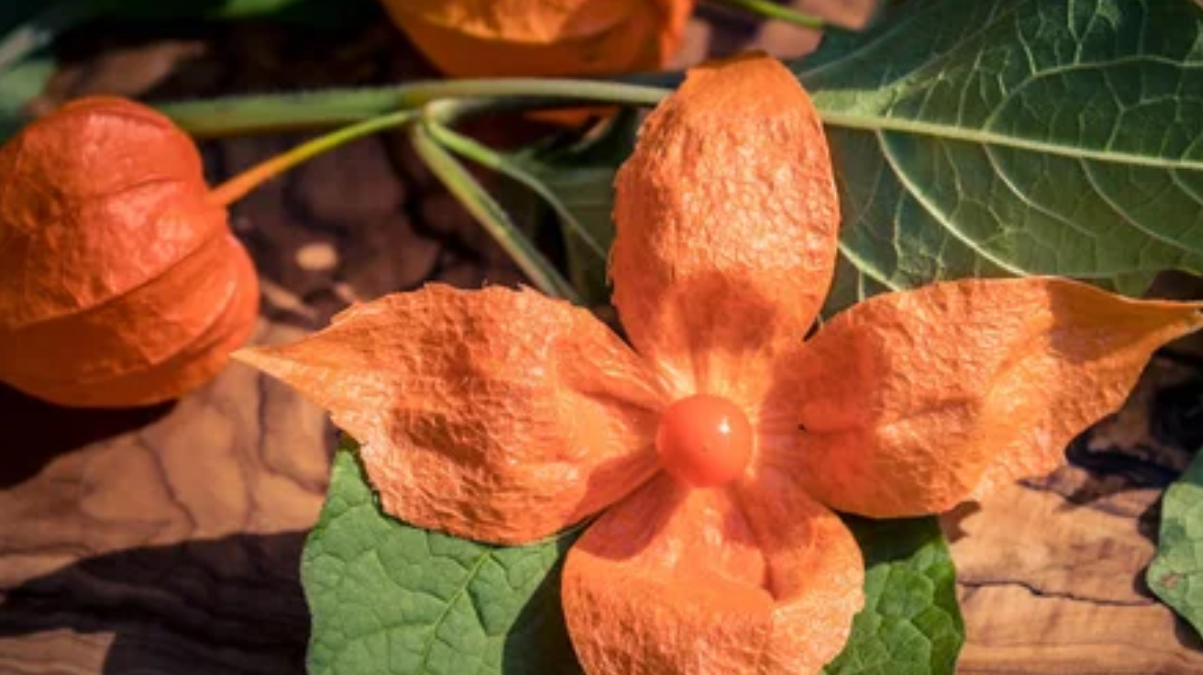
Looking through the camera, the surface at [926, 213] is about 30cm away.
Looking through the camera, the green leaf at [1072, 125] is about 29cm away.
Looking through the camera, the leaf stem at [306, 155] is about 32cm away.
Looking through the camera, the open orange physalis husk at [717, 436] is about 28cm away.
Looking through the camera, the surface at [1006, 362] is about 28cm away.
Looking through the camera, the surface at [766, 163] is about 29cm away.
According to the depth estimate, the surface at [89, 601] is 31cm from the camera.
